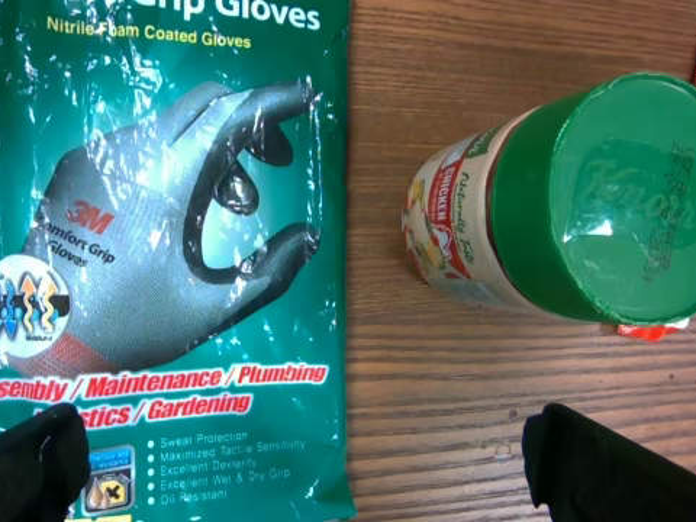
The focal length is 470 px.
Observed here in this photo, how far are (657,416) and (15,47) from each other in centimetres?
30.9

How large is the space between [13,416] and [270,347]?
0.083 metres

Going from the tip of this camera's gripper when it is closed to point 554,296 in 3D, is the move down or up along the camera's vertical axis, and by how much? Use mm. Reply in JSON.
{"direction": "up", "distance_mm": 24}

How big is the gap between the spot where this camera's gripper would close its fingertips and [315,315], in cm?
7.8

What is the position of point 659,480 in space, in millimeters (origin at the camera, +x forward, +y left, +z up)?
(67, -43, -30)

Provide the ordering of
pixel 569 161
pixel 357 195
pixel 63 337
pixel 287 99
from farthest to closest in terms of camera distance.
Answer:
pixel 357 195 > pixel 287 99 > pixel 63 337 > pixel 569 161

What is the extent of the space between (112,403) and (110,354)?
16 millimetres

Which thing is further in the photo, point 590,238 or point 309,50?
point 309,50

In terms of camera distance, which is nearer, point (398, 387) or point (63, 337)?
point (63, 337)

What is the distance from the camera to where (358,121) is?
19.1 centimetres

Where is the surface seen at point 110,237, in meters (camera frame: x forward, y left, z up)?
(0.148, 0.077, 0.008)

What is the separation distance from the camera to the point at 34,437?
74 millimetres

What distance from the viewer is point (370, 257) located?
0.193m

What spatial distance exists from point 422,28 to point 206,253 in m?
0.131

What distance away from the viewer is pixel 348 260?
19.0cm

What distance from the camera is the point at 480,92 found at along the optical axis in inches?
8.20

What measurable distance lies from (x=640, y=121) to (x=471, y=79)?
0.306ft

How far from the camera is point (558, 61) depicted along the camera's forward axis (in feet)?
0.725

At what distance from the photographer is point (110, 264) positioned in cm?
14.7

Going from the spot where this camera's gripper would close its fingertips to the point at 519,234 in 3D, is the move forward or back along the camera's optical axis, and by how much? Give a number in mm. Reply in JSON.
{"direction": "forward", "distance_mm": 34}

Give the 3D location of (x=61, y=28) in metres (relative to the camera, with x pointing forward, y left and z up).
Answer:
(0.142, 0.091, 0.074)

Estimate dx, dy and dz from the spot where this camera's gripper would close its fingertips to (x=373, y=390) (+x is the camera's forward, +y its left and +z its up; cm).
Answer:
(9.8, -1.8, -1.9)

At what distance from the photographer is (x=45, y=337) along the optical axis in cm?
14.0

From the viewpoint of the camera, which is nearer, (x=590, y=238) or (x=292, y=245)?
(x=590, y=238)

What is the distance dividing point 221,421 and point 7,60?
135 millimetres

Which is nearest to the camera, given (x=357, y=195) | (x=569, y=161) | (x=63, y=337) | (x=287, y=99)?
(x=569, y=161)

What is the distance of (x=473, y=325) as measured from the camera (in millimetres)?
207
